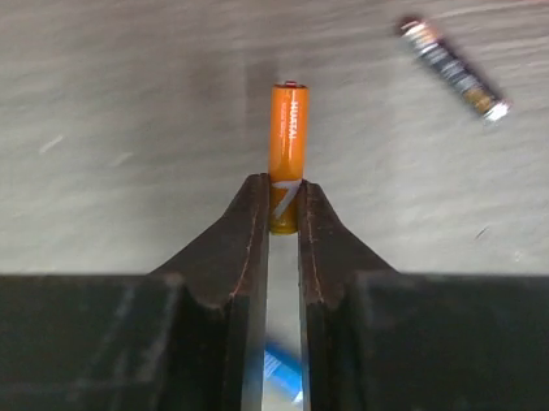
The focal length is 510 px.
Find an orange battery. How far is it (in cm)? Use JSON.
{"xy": [289, 98], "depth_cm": 13.9}
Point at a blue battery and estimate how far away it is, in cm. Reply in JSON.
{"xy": [281, 366], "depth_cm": 17.1}
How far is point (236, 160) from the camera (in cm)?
16.8
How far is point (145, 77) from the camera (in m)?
0.162
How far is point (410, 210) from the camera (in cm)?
17.6
